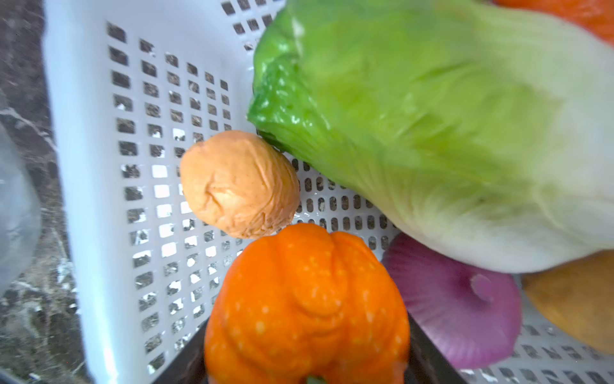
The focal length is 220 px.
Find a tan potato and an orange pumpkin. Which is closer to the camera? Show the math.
Tan potato: pixel (240, 181), depth: about 10.4 cm
Orange pumpkin: pixel (310, 314), depth: about 6.1 cm
Compare the depths: 6.1 < 10.4
Answer: orange pumpkin
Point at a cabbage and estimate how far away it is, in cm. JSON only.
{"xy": [446, 104], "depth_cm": 6.2}
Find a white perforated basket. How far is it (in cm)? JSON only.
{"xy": [150, 63], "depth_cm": 11.6}
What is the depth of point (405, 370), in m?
0.070
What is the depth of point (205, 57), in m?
0.148
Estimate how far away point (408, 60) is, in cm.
6.0
